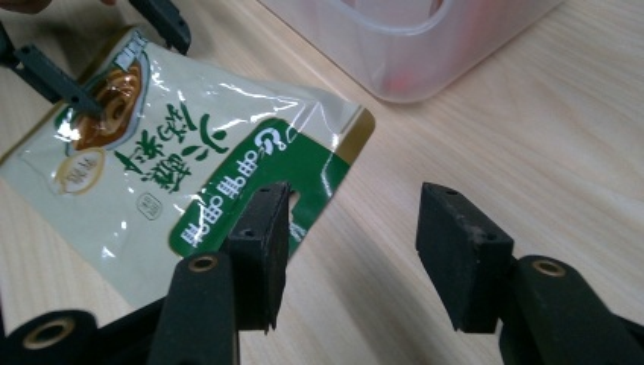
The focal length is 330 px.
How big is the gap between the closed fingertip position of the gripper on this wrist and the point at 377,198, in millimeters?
33

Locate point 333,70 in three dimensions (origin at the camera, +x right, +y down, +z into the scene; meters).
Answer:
(0.006, -0.061, 0.181)

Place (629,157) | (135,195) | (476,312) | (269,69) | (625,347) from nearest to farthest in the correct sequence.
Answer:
(625,347)
(476,312)
(629,157)
(135,195)
(269,69)

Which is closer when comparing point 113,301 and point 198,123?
point 113,301

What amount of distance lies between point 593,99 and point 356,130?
105mm

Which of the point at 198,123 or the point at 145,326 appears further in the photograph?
the point at 198,123

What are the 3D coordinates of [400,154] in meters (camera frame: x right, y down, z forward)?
(0.036, -0.013, 0.150)

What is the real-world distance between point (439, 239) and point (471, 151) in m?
0.076

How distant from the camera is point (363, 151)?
15.3 cm

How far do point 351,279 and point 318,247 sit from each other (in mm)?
19

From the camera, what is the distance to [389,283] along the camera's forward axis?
0.408 feet

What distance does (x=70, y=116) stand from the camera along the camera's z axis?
19.4 cm

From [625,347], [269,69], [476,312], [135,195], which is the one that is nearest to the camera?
[625,347]

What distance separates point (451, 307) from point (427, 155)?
0.269 ft

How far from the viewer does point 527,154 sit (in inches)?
5.46

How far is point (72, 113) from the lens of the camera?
0.194 metres

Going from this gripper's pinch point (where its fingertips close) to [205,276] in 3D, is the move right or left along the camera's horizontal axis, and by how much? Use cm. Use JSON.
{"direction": "left", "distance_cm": 3.1}

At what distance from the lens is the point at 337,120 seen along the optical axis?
16.3 cm

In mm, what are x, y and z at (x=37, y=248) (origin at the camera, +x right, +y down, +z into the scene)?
(-139, 32, 160)

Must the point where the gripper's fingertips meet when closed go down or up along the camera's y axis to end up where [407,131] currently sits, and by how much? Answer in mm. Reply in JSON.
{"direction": "up", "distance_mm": 30}

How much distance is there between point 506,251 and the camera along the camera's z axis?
0.067 meters

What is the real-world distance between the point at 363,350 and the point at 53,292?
0.455 feet

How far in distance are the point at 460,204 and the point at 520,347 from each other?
0.033m

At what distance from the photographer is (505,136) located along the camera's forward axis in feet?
0.474

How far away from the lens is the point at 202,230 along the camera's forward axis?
147 millimetres

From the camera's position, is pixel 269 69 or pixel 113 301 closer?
pixel 113 301

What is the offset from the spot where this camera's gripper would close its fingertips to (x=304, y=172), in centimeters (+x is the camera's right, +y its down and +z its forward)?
(-1.7, -1.1, 3.9)
